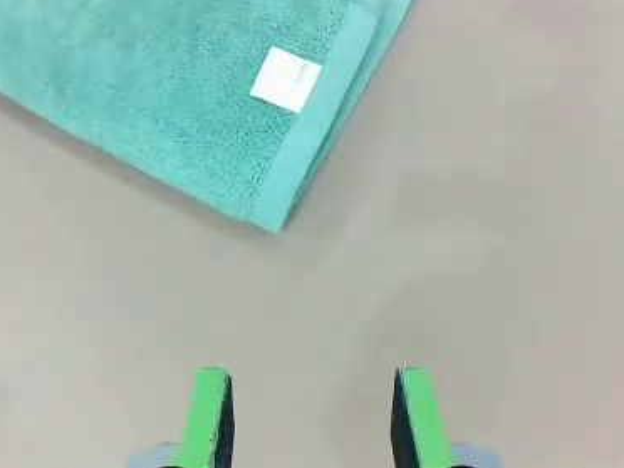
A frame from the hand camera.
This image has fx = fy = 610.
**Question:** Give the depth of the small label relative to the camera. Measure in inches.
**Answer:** 13.5 inches

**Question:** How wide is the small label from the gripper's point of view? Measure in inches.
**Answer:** 1.3 inches

